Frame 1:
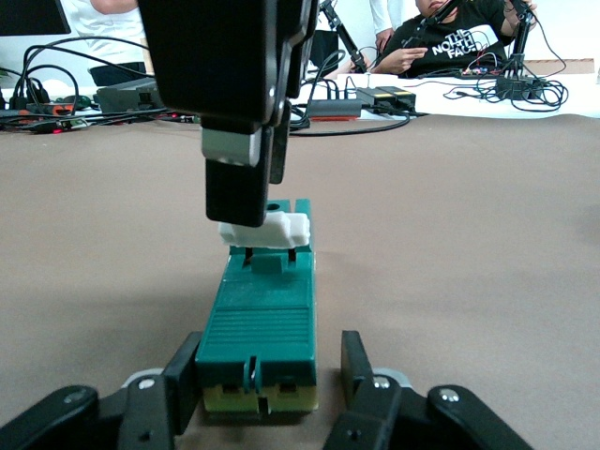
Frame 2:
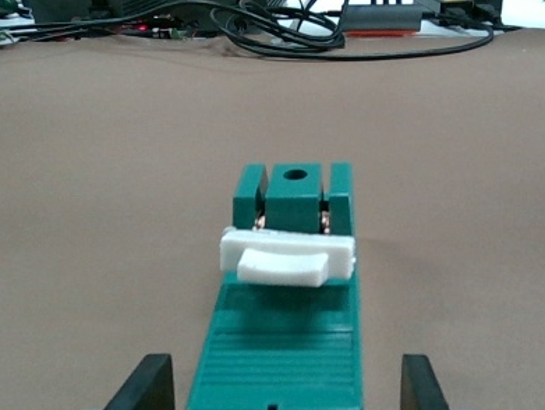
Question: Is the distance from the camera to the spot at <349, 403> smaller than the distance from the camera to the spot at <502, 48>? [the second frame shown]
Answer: yes

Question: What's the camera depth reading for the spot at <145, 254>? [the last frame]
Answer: 0.246 m

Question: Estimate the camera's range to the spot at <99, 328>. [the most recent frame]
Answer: 0.205 m

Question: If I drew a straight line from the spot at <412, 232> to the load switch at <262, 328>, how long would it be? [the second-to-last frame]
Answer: 0.160 m

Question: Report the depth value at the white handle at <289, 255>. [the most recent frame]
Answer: 0.151 m

